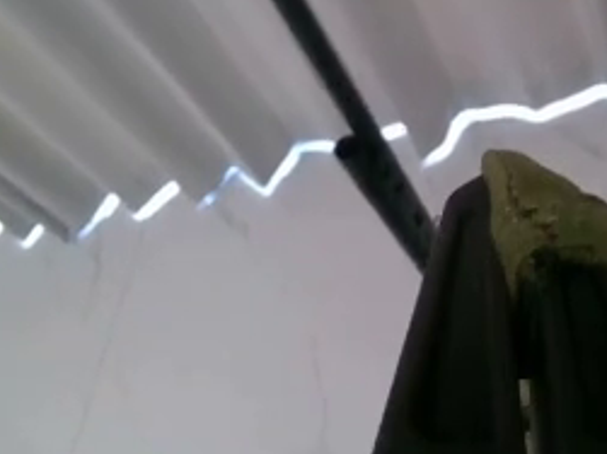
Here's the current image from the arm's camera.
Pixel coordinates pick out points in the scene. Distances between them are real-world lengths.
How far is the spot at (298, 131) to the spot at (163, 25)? about 1.3 ft
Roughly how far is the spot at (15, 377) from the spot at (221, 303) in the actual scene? about 1.6 ft
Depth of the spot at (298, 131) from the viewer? about 5.7 ft
